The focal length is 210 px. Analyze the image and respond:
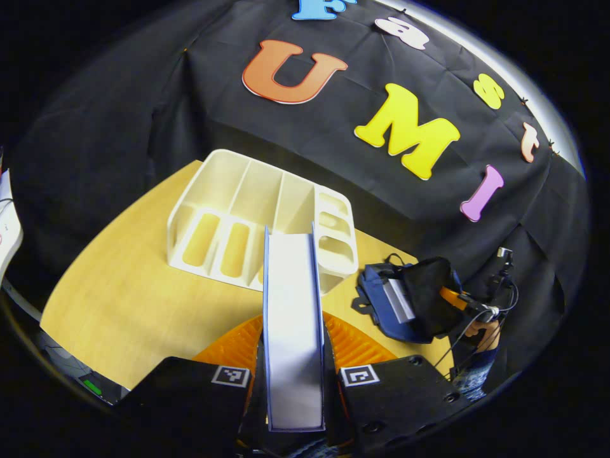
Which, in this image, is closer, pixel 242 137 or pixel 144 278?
pixel 144 278

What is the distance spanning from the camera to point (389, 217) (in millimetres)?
754

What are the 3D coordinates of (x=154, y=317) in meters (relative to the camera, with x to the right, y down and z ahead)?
(-0.244, 0.166, 0.230)

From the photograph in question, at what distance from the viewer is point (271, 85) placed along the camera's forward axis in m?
0.471

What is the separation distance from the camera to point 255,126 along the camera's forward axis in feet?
1.834

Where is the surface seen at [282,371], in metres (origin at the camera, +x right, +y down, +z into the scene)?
(-0.011, 0.093, 0.088)

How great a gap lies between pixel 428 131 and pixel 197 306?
0.860m

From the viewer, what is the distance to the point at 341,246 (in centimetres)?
40.8

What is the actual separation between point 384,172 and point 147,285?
0.767m

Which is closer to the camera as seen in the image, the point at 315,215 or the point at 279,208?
the point at 315,215

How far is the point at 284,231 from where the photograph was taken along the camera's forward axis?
0.529 m

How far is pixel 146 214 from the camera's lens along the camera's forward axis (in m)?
0.371

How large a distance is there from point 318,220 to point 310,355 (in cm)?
32.8

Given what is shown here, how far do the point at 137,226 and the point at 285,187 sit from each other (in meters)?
0.366

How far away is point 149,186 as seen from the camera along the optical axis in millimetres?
657

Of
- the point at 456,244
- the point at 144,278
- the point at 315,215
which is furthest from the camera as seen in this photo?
the point at 456,244

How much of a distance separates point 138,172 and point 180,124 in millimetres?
277

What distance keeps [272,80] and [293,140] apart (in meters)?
0.253

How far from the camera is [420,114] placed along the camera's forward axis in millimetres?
499

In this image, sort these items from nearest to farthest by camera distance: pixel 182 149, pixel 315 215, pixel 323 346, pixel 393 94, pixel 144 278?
pixel 323 346 → pixel 144 278 → pixel 315 215 → pixel 393 94 → pixel 182 149

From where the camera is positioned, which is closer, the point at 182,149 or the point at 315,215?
the point at 315,215

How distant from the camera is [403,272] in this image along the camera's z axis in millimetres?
548

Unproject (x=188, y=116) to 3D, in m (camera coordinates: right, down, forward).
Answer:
(-0.400, -0.452, 0.511)
